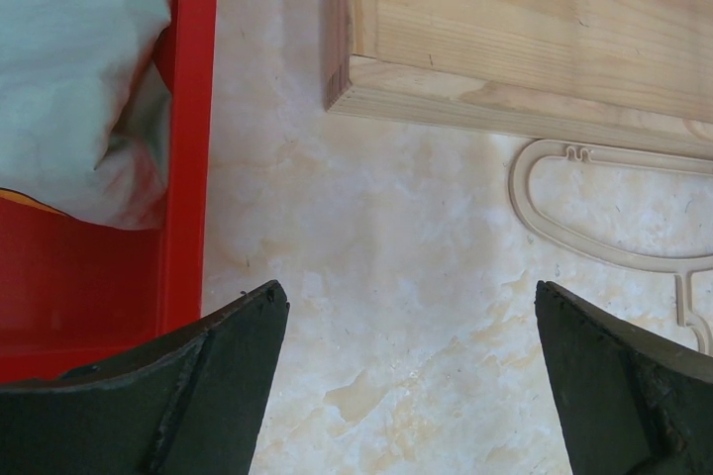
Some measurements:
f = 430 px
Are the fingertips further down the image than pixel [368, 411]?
no
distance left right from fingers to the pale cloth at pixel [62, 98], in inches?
5.3 in left
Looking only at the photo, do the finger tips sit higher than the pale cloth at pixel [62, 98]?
no
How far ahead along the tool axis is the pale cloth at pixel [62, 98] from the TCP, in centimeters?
6.5 cm
